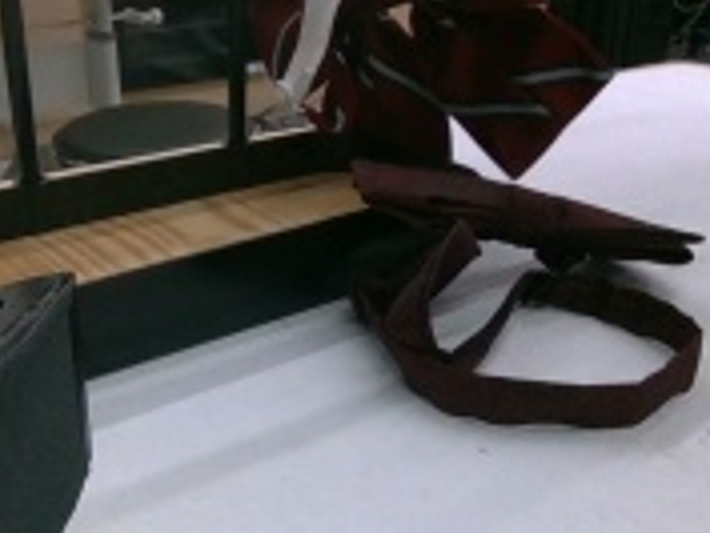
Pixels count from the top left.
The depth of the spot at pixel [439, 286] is 270 millimetres.
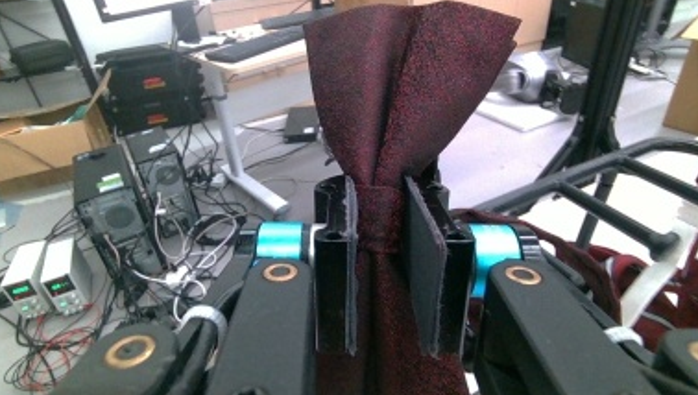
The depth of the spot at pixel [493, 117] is 2204 millimetres.
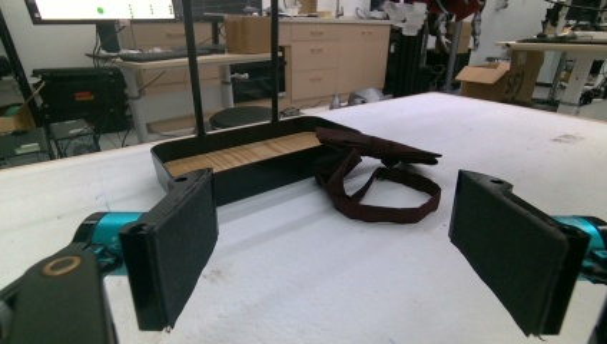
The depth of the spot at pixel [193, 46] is 293 millimetres.
